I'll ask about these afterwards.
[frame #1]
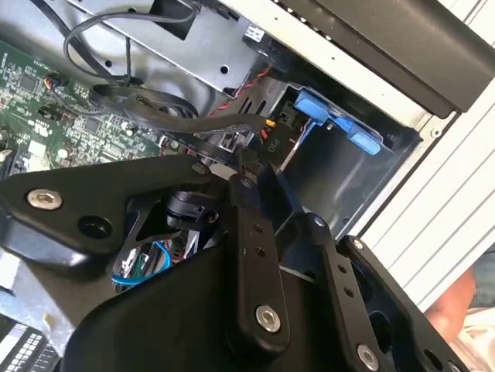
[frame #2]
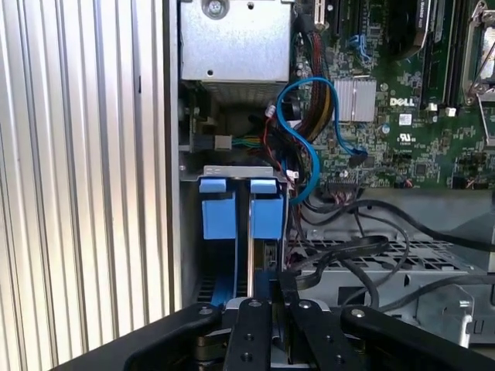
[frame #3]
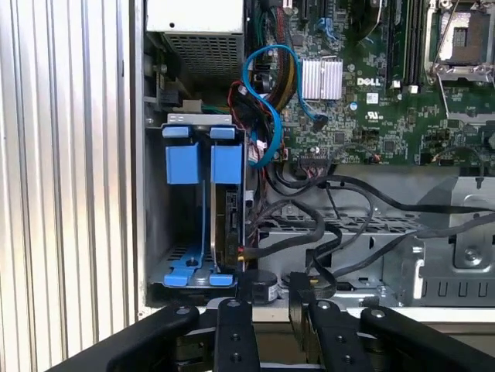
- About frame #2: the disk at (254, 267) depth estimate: 0.210 m
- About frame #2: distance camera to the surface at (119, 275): 0.373 m
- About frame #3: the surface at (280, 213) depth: 0.364 m
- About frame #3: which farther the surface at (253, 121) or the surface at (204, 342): the surface at (253, 121)
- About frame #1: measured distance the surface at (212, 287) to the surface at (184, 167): 0.047 m
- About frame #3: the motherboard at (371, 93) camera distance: 0.342 m
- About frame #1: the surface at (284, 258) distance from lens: 0.111 m
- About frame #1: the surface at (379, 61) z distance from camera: 0.125 m
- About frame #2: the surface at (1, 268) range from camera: 0.371 m
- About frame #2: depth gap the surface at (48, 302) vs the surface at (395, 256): 0.076 m
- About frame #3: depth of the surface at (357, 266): 0.269 m
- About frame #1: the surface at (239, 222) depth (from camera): 0.090 m
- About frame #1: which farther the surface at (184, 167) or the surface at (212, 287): the surface at (184, 167)
